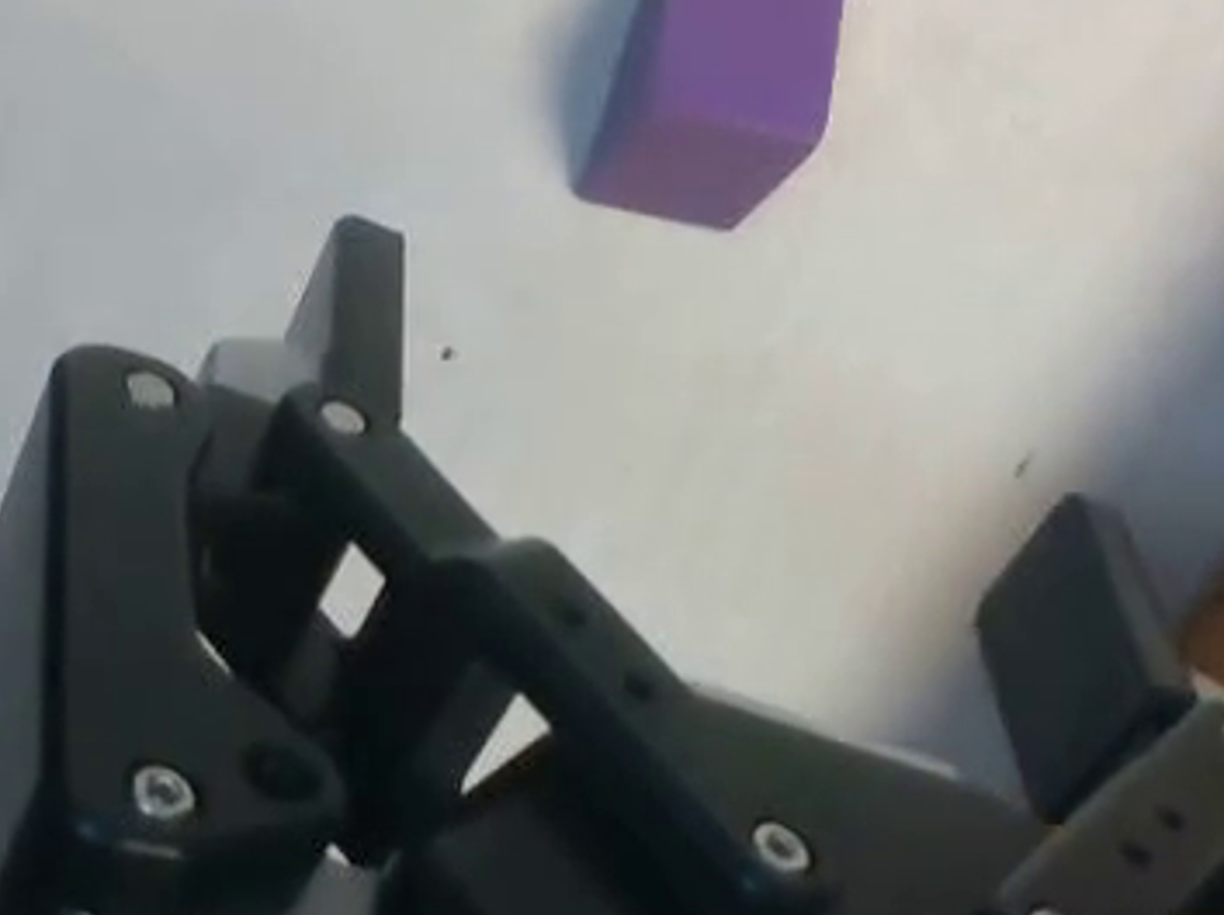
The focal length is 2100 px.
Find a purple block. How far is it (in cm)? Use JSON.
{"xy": [722, 88], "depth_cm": 33.1}
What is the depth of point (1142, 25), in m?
0.353
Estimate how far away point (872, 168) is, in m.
0.366
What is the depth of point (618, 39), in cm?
35.0
